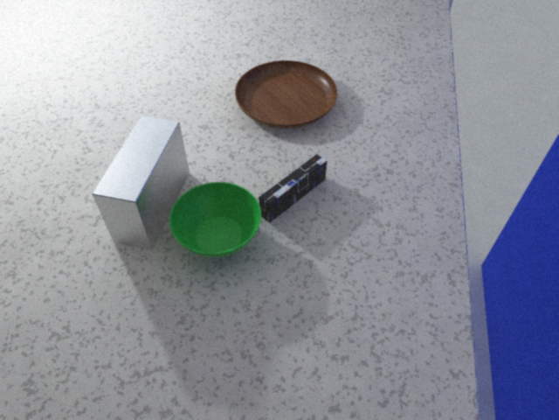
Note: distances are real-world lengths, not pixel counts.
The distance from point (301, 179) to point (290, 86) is 0.208 meters.
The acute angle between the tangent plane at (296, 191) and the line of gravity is 1 degree.
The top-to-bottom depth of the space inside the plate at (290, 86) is 0.015 meters.
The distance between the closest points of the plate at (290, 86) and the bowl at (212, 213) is 0.131 meters.
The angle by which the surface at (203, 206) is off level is 53 degrees.
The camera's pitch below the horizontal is 51 degrees.
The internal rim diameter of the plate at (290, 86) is 0.136 meters.
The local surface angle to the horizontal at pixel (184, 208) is 61 degrees.
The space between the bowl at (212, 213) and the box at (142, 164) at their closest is 0.017 meters.
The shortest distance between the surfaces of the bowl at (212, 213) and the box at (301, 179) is 0.009 meters.
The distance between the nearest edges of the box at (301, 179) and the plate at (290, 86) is 0.070 meters.
